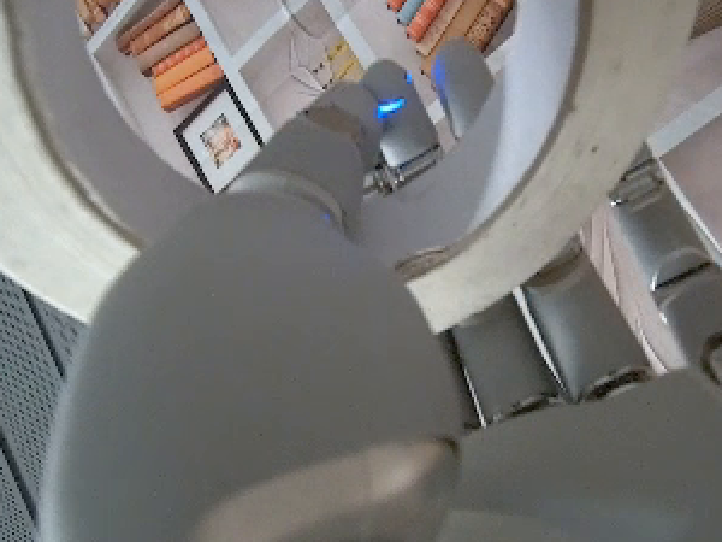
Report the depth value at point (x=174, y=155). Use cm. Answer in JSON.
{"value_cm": 66.4}
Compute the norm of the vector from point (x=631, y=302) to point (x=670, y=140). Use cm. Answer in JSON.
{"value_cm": 12.9}
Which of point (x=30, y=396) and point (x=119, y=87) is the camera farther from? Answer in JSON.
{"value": "point (x=30, y=396)"}
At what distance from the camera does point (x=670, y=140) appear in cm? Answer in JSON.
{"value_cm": 42.2}
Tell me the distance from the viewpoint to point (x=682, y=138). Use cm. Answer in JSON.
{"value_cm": 41.8}
